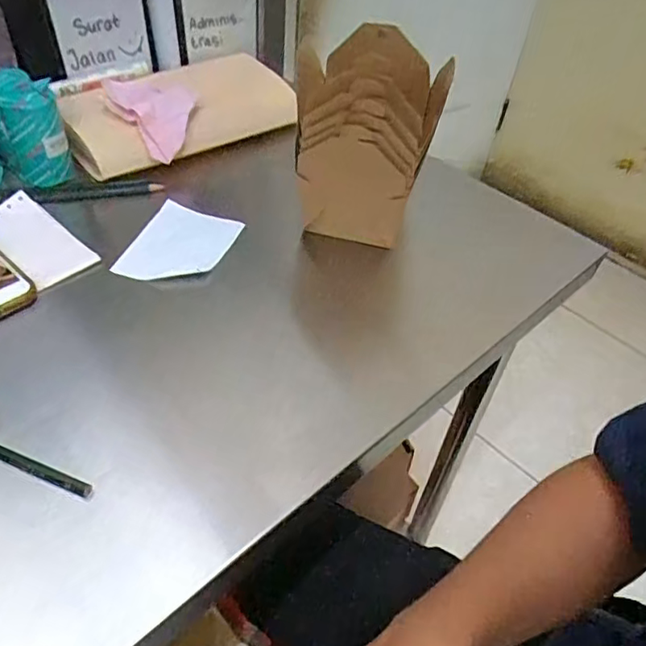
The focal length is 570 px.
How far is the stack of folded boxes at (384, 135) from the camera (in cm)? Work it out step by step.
Endpoints: (374, 24), (375, 247)
True size ≈ 20.4 cm
Apparent size = sqrt((375 - 374)^2 + (247 - 24)^2) = 223 px
Depth = focal length * true size / apparent size = 570 * 20.4 / 223 = 52.1 cm
